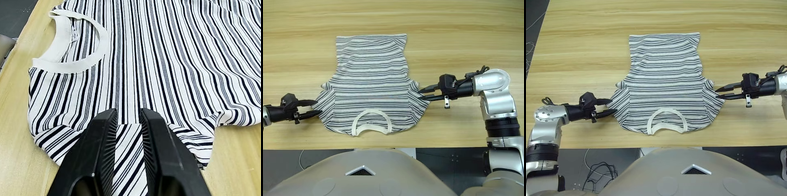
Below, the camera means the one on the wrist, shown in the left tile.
Q1. Taking pixel x=109, y=147 as the reference, how far behind it is the sleeve cloth near x=127, y=144 in depth?
A1. 72 millimeters

Q2. What's the range from the camera to pixel x=243, y=15?
A2. 272 millimeters

Q3. How far from the camera would you say pixel x=35, y=158 is?
A3. 138 millimeters

